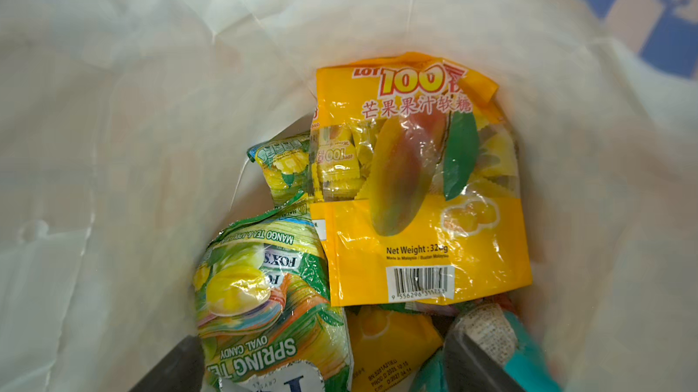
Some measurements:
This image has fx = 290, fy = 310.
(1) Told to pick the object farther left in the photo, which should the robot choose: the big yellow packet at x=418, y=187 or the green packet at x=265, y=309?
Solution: The green packet
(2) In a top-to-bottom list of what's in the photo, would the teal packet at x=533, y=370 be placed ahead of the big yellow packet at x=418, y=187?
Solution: No
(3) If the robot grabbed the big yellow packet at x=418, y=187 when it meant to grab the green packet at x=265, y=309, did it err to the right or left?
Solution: Right
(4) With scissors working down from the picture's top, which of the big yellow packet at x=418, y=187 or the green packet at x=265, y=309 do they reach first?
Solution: The big yellow packet
